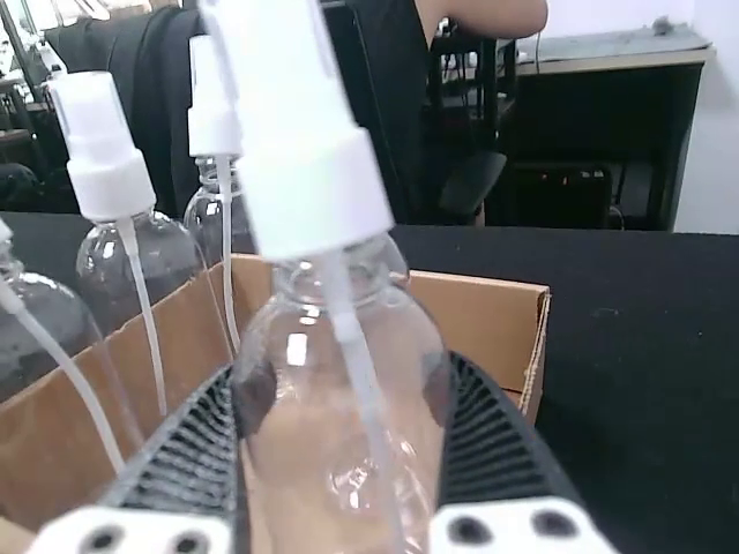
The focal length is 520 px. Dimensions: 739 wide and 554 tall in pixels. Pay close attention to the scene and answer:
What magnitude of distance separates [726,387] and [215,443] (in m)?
0.187

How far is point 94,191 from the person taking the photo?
15.3cm

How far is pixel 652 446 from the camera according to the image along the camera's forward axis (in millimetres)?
176

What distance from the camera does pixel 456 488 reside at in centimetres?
8.4

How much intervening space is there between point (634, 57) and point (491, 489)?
155.8 cm

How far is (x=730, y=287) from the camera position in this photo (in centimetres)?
24.1

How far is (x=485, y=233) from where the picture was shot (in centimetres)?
32.4

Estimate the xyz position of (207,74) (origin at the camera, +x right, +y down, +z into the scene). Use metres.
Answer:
(-0.049, -0.063, 0.168)

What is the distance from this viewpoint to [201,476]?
0.088m

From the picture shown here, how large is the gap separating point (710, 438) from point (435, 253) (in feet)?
0.559

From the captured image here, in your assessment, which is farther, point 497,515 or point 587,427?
point 587,427

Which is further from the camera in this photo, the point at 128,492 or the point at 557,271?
the point at 557,271

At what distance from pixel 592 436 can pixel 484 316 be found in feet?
0.188

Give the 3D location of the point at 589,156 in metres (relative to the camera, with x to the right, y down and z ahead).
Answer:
(0.690, -0.353, 1.600)

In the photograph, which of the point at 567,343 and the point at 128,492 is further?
the point at 567,343

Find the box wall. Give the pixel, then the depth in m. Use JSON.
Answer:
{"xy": [485, 306], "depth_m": 0.209}

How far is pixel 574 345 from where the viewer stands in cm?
22.3

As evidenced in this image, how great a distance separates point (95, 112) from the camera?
146 millimetres
